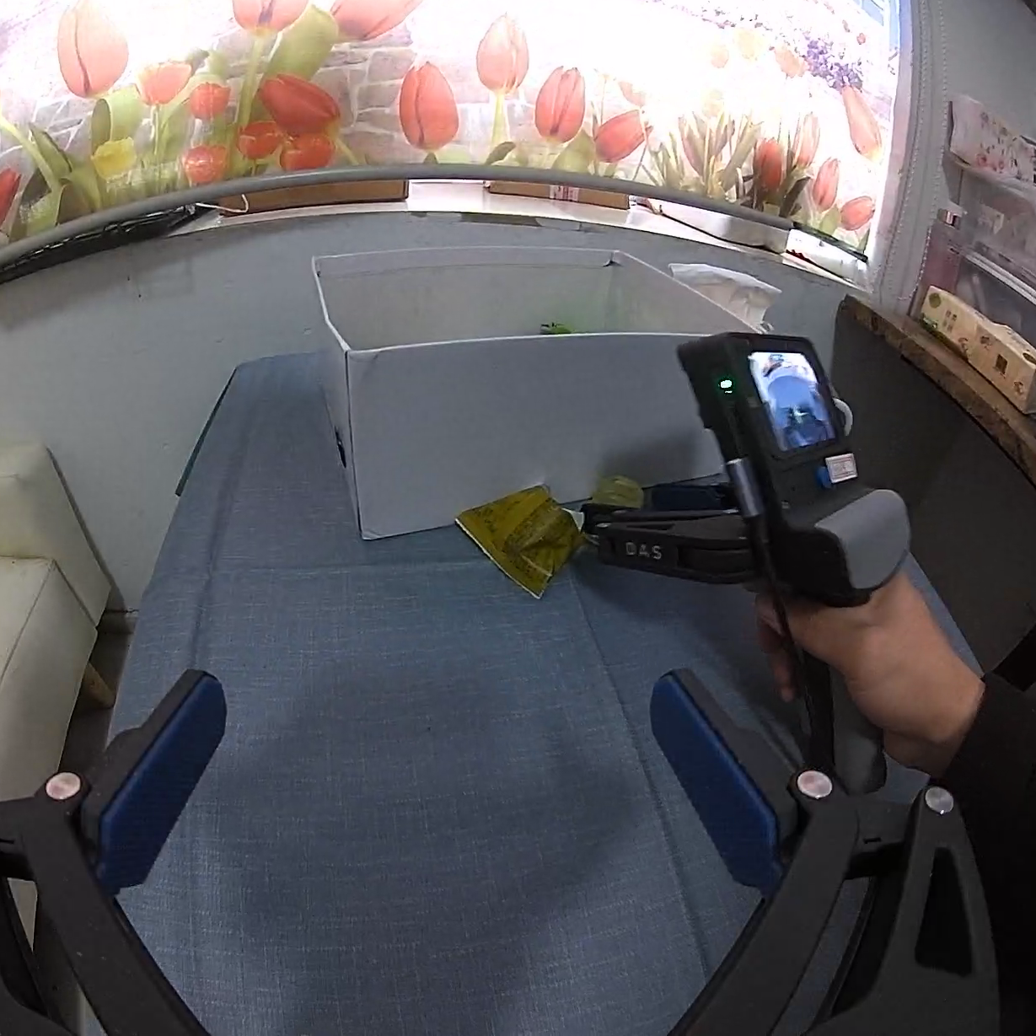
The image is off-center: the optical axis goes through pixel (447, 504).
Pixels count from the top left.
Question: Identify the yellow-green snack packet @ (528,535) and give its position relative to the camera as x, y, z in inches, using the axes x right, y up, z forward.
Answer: [1.8, -0.3, 10.7]

